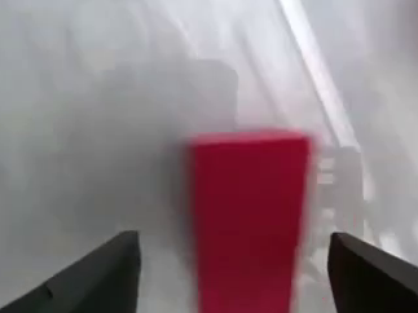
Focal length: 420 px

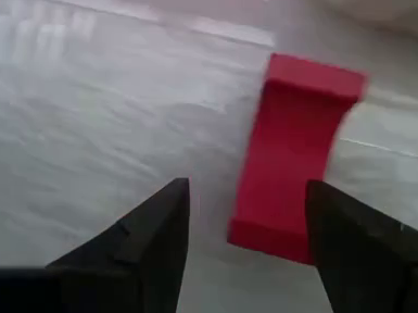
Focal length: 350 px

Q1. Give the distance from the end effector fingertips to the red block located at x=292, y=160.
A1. 2 centimeters

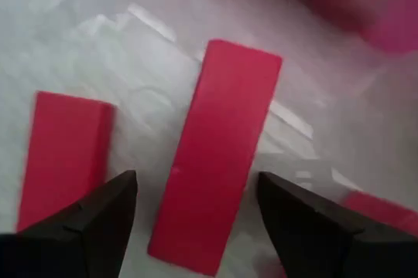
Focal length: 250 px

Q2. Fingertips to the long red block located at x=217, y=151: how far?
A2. 2 centimeters

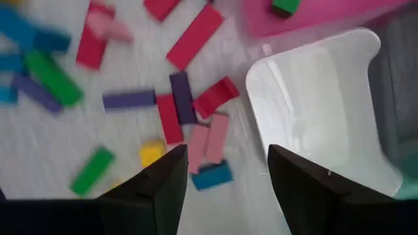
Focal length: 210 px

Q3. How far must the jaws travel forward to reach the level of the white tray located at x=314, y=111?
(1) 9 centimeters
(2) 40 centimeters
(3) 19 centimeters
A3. 3

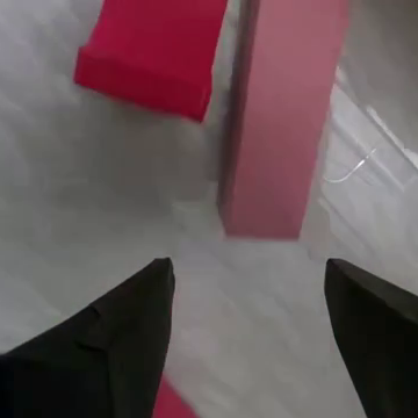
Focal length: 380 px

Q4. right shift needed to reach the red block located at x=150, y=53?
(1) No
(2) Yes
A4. 1

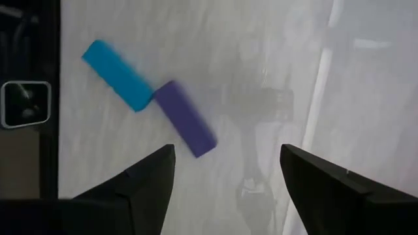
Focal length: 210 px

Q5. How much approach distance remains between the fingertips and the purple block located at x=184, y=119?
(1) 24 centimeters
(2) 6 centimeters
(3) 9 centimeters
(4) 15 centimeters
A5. 3

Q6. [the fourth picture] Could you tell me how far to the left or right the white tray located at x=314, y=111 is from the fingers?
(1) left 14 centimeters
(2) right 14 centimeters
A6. 2

